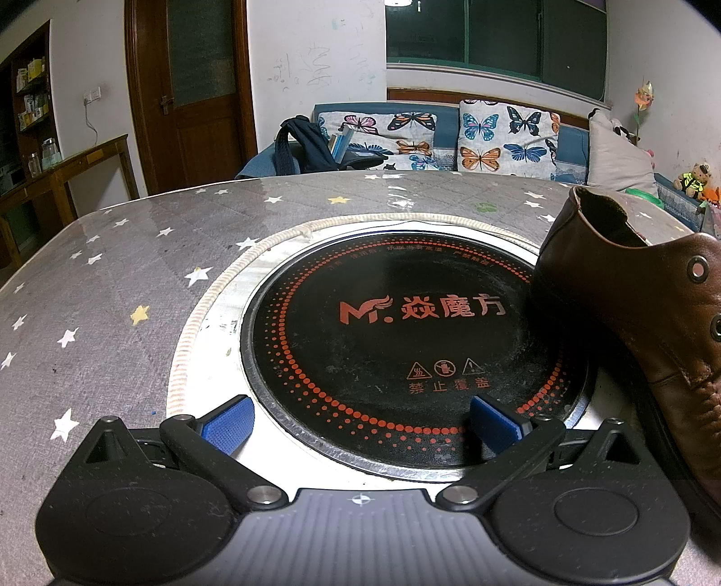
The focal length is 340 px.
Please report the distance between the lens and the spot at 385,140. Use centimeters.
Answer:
148.2cm
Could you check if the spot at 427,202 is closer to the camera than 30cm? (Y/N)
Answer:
N
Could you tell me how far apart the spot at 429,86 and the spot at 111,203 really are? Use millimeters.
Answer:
2417mm
